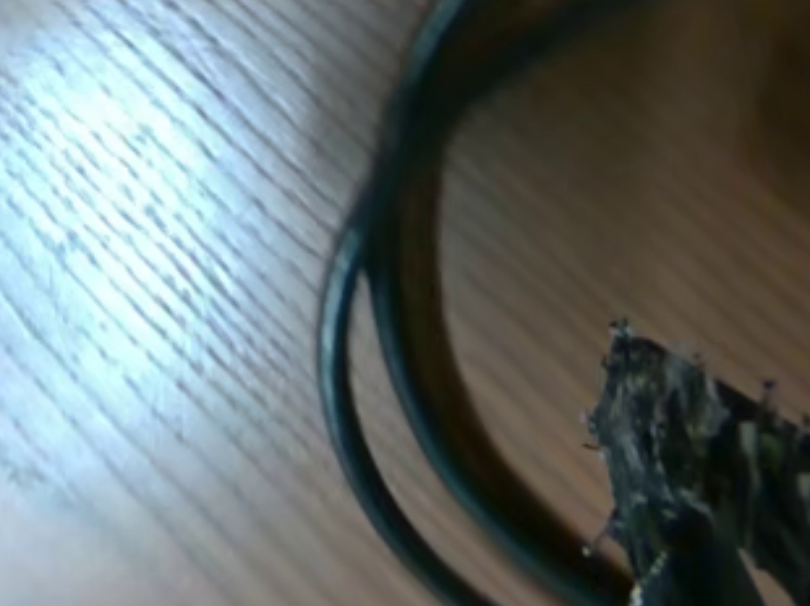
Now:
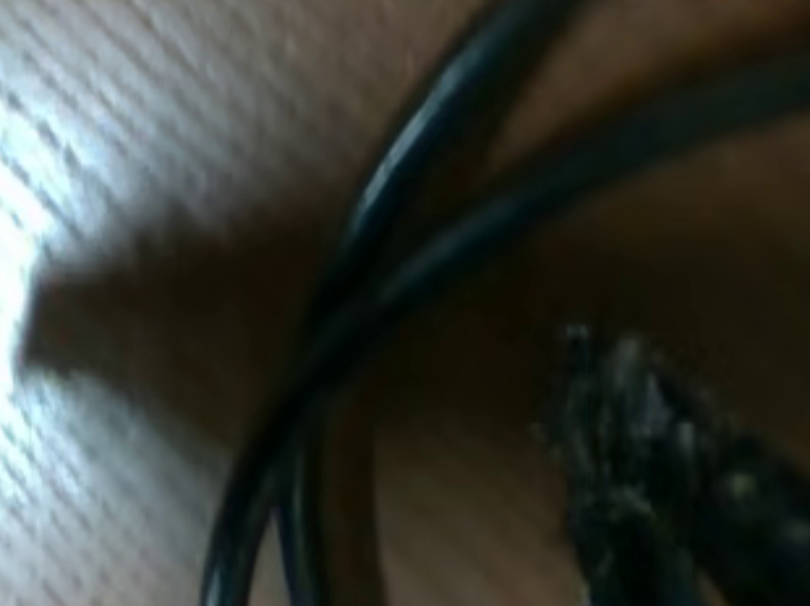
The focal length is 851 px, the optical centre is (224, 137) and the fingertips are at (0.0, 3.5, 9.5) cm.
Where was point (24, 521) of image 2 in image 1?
[194, 307]
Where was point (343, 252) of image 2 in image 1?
[407, 92]
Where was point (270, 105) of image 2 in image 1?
out of view
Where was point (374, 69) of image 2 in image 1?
out of view
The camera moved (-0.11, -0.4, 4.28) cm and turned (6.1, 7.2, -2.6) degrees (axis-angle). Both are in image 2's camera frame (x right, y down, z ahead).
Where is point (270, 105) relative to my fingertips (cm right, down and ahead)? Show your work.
Same point in image 1: out of view, so can't triangulate
Estimated depth: about 10.2 cm
Right of the camera = (x - centre x) * depth / focal length = (270 - 224) * 10.2 / 851 = 0.6 cm
Down from the camera = (y - centre y) * depth / focal length = (105 - 137) * 10.2 / 851 = -0.4 cm
From the fingertips = (right, down, depth) - fingertips = (0.6, -0.4, 10.2) - (0.0, 3.5, 9.5) = (0.6, -3.9, 0.7) cm
Would the fingertips close on that exact spot? no
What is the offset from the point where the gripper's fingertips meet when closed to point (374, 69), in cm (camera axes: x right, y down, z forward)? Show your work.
Same point in image 1: out of view, so can't triangulate
Estimated depth: about 9.9 cm
Right of the camera = (x - centre x) * depth / focal length = (374 - 224) * 9.9 / 851 = 1.7 cm
Down from the camera = (y - centre y) * depth / focal length = (69 - 137) * 9.9 / 851 = -0.8 cm
From the fingertips = (right, down, depth) - fingertips = (1.7, -0.8, 9.9) - (0.0, 3.5, 9.5) = (1.7, -4.3, 0.4) cm
Would the fingertips close on that exact spot? no
